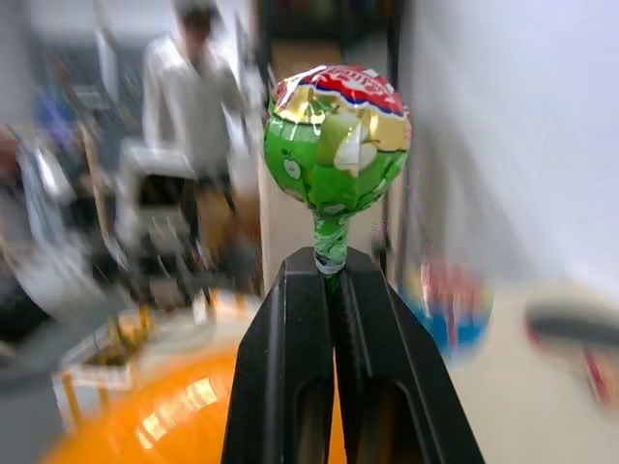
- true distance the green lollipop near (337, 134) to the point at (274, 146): 1.3 centimetres
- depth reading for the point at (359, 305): 7.0 centimetres
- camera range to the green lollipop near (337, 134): 6.8 centimetres
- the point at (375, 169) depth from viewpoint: 7.1 centimetres
